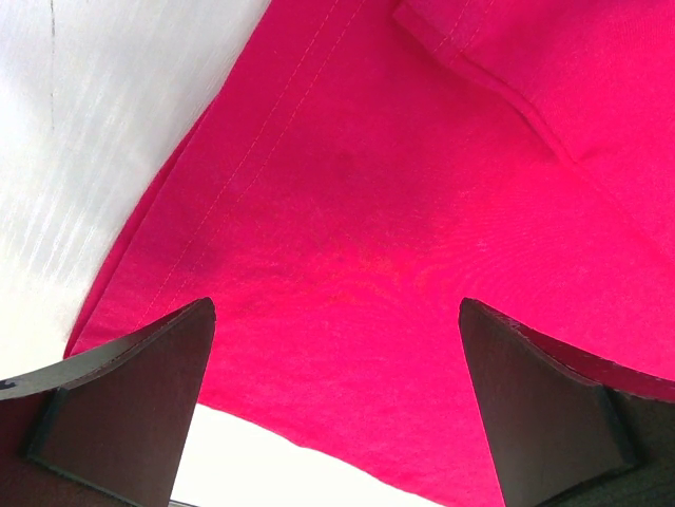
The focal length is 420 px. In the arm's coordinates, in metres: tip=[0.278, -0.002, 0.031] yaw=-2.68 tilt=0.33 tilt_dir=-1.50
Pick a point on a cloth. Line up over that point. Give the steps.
Cloth: pixel (394, 161)
Going straight down, the gripper lands at: (329, 272)
Offset right in the picture ≈ 0.024 m
Offset up in the picture ≈ 0.046 m
Picture right, in the arm's axes = (cos(yaw), sin(yaw)) = (cos(-2.68), sin(-2.68)) = (-0.895, -0.445)
Picture up, in the arm's axes = (-sin(yaw), cos(yaw)) = (0.445, -0.895)
Move = offset right * picture right + offset up * picture up = 0.024 * (-0.895, -0.445) + 0.046 * (0.445, -0.895) = (-0.001, -0.052) m
New position = tip + move = (0.278, -0.002) + (-0.001, -0.052) = (0.277, -0.054) m
Length of the move = sqrt((-0.001)^2 + (-0.052)^2) = 0.052 m
Lined up to begin with (within 0.02 m)? 0.052 >= 0.02, so no
